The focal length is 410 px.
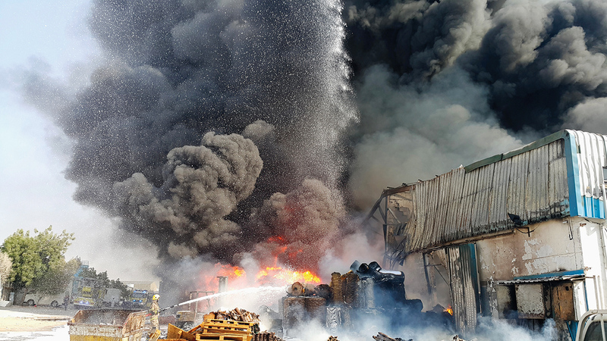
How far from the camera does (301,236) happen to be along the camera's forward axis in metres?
34.6

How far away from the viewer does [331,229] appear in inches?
1390

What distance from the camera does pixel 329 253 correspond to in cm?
3017

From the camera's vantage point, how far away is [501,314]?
14.9 metres

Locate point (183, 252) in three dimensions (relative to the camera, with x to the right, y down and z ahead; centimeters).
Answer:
(-1056, 727, 3594)

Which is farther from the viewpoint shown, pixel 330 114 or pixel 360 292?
pixel 330 114

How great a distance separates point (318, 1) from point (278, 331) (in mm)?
35309

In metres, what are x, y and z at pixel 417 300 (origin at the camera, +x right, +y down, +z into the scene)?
(5.10, 5.81, 18.16)

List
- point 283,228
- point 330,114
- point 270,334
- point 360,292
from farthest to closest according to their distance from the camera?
point 330,114 > point 283,228 > point 360,292 > point 270,334

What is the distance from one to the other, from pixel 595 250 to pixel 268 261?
23984mm

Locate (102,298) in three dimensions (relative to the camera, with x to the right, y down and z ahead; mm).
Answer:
(-18439, 11816, 37375)

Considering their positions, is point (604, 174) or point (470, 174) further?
point (470, 174)

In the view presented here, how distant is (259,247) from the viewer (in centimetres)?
3409

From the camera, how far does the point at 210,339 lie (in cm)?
948

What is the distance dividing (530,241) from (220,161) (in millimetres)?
29431

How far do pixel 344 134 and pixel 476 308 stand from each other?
27.1 metres

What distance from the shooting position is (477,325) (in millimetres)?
15531

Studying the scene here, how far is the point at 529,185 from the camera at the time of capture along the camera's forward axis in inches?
568

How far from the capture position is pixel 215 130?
4500cm

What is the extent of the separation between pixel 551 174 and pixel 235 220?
103ft

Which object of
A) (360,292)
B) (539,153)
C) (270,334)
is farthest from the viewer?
(360,292)

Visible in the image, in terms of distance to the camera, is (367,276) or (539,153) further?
(367,276)

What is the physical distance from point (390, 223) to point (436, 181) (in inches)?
176
